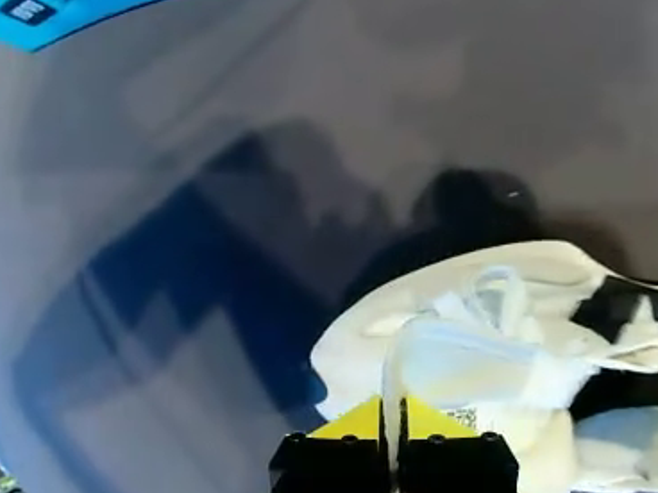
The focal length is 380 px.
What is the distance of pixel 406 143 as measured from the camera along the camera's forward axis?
195 mm

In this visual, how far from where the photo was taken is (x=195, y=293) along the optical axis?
23.5 centimetres

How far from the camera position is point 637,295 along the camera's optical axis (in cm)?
11.9

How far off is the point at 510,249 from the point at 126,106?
0.284 metres

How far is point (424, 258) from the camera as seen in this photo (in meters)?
0.195

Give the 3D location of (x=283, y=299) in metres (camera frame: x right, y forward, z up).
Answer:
(-0.027, 0.218, -0.030)

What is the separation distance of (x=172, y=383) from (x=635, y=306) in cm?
28.3

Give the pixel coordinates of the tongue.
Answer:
[451,354]

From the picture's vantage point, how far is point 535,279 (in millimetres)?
133

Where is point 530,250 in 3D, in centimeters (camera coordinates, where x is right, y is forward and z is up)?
(10.0, 17.0, -0.2)

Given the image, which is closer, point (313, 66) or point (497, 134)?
point (497, 134)

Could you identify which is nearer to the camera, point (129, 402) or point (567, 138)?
point (567, 138)

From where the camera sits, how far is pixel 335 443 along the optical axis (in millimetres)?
84

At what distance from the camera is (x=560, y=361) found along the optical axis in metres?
0.106

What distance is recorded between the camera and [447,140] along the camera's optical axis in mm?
189

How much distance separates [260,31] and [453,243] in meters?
0.181

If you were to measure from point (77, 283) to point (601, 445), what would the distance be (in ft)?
1.235

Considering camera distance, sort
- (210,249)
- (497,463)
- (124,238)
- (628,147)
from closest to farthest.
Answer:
(497,463) → (628,147) → (210,249) → (124,238)
